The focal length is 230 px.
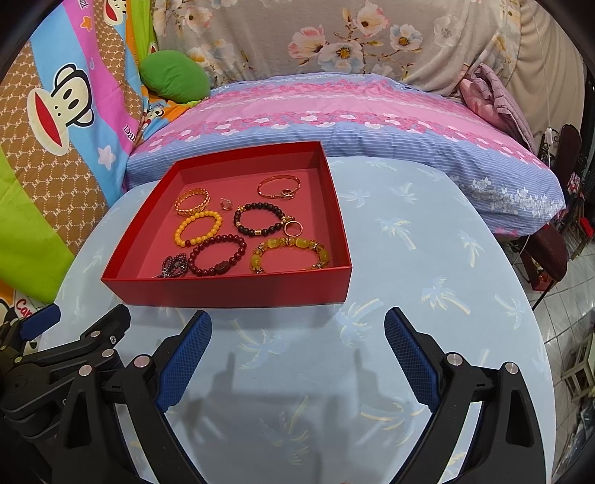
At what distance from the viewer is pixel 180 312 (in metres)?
0.199

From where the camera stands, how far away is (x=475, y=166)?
363 millimetres

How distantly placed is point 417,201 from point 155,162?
0.520 m

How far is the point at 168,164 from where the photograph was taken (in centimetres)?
42.2

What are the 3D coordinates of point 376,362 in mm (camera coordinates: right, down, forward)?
(61, 87, 159)

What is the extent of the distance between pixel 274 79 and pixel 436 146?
892 mm

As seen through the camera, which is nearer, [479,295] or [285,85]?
[479,295]

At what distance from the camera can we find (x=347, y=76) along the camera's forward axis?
2.712ft

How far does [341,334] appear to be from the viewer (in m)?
0.178

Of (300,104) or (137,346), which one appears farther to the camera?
(300,104)

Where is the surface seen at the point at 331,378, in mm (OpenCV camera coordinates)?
(25, 97, 154)

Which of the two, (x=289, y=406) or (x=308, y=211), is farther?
(x=308, y=211)

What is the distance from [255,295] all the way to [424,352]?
13.7 centimetres

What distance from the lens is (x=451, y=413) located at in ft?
0.125

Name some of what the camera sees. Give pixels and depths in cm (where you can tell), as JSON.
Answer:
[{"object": "yellow bead bracelet", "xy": [198, 227]}, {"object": "shallow red box", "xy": [231, 292], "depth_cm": 17.6}, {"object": "coiled dark bead strand", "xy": [173, 265]}, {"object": "gold chain bangle", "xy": [192, 201]}, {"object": "green cushion", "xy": [175, 76], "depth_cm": 60.3}, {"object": "thin rose-gold bangle", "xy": [280, 187]}]

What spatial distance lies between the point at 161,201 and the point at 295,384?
295 mm

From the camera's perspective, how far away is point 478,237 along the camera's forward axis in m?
0.234

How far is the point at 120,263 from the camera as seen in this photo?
0.202 meters
